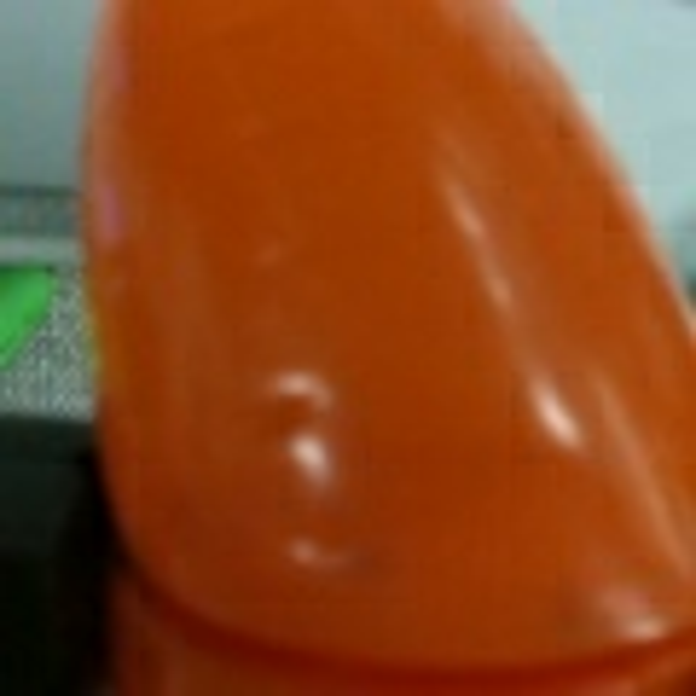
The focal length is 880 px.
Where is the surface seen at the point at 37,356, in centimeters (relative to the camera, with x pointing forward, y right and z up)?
(18.1, -6.9, 0.4)

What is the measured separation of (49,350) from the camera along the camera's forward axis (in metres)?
0.182

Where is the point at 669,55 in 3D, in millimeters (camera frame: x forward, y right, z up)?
(266, 87, 96)

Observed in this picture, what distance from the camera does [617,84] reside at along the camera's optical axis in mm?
268

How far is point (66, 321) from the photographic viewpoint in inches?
7.10

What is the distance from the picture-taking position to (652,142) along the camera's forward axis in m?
0.276

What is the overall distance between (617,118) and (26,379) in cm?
18.9

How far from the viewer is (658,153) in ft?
0.913

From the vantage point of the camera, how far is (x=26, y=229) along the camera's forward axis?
5.45 inches

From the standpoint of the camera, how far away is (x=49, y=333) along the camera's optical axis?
0.180 meters

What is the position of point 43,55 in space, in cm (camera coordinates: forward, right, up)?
(22.0, -8.2, 7.9)

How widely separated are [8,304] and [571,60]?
0.591 ft

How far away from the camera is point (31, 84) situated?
0.221 metres

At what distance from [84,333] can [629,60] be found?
0.592ft

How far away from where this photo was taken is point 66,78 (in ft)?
0.724
